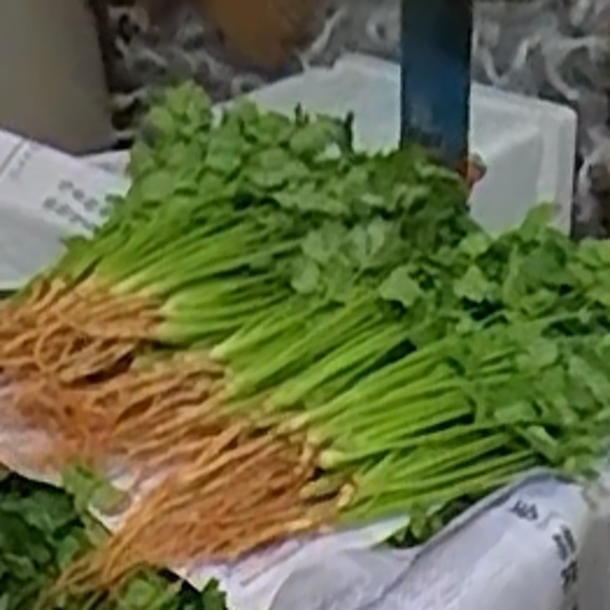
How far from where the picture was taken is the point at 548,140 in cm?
228.0

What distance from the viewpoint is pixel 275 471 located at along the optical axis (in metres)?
0.616

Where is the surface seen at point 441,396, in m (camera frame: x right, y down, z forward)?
(0.069, 0.047, 0.679)

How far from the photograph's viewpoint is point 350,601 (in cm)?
60.0

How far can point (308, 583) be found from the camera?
0.585m

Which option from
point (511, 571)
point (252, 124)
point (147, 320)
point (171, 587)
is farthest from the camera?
point (252, 124)

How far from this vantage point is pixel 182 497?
610mm

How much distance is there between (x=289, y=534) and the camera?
1.967ft

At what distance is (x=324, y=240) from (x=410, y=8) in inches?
13.47

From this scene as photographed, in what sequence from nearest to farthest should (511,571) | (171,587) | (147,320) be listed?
(171,587) < (511,571) < (147,320)

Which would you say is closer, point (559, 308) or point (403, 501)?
point (403, 501)

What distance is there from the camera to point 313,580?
1.936 ft

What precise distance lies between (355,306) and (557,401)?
0.416 ft

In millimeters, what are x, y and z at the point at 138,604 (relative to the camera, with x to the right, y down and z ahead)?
(-69, 124, 558)

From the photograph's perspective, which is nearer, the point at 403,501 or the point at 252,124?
the point at 403,501

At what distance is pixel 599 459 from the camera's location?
0.690 meters

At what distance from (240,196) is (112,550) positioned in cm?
31.0

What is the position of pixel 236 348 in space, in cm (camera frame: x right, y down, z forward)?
(-3.6, 2.3, 71.1)

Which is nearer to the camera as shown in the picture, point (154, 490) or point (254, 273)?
point (154, 490)

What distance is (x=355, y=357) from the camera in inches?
27.87

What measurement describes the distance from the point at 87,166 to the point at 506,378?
1.706 ft

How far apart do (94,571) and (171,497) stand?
0.201ft
